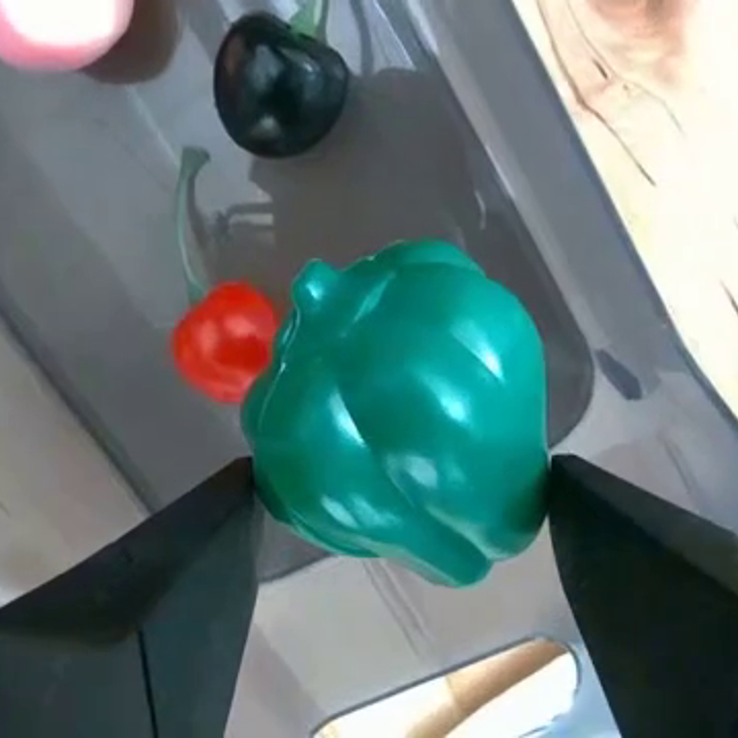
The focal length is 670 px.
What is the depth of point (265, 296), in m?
0.15
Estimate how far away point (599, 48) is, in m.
0.14
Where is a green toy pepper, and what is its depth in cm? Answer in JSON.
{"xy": [398, 400], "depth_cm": 8.7}
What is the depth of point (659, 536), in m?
0.07
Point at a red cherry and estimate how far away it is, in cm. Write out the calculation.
Location: (220, 337)
Opposite edges: (193, 385), (260, 292)
Size in pixels = sqrt((260 - 193)**2 + (385 - 292)**2) = 115 px
Real size ~ 2.6 cm
Distance = focal length * real size / size in pixels = 670 * 2.6 / 115 = 15.1 cm
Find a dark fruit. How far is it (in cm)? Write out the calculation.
Location: (279, 87)
Opposite edges: (214, 98), (347, 67)
Size in pixels = sqrt((347 - 214)**2 + (98 - 67)**2) = 137 px
Real size ~ 2.7 cm
Distance = focal length * real size / size in pixels = 670 * 2.7 / 137 = 13.2 cm
